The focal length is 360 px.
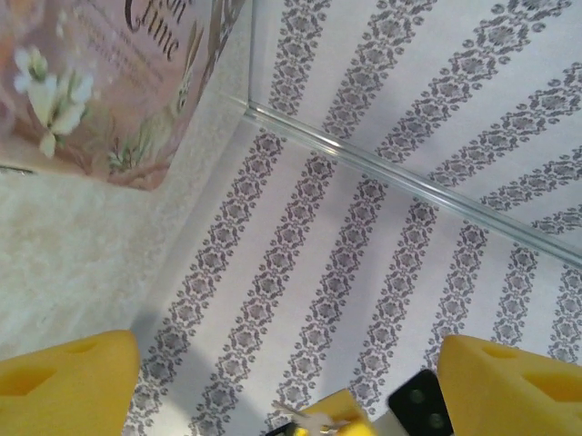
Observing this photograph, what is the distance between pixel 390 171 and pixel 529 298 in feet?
1.459

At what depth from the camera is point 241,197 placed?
803 mm

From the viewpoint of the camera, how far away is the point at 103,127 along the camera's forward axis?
5.82 inches

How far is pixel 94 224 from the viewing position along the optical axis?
354 millimetres

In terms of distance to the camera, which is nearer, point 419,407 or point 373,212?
point 419,407

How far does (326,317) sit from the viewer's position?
763 millimetres

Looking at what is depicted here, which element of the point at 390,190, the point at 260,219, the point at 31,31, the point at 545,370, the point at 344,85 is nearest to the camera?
the point at 545,370

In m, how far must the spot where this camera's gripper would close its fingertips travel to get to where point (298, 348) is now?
0.686

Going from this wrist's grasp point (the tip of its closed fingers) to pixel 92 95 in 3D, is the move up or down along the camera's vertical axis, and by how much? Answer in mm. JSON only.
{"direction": "up", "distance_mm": 81}

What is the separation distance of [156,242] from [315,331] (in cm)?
37.8

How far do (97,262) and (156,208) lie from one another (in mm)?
132

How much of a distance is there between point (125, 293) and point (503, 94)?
657 millimetres

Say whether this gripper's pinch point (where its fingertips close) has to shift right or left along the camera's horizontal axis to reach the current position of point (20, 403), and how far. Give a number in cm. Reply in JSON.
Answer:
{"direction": "left", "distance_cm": 4.5}

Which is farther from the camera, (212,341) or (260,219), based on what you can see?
(260,219)

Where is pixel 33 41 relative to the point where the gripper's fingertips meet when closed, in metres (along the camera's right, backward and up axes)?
(-0.071, -0.004, 0.084)

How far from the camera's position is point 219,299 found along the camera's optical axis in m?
0.742

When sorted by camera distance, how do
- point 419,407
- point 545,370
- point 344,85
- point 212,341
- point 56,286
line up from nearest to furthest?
point 545,370
point 419,407
point 56,286
point 344,85
point 212,341

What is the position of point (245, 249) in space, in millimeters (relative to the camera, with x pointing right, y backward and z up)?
(-86, -776, -61)

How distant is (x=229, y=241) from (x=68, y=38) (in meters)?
0.676

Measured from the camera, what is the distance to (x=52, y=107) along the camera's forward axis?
0.378 ft

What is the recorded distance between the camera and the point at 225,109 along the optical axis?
626 millimetres

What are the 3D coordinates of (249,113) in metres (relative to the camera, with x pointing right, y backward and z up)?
(-0.082, -0.834, 0.250)

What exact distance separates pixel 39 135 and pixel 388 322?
0.773m

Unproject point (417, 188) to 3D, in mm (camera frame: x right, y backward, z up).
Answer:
(317, -852, 78)

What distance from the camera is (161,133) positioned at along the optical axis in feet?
0.669

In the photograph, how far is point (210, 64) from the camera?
0.230 metres

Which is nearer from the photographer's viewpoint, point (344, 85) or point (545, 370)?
point (545, 370)
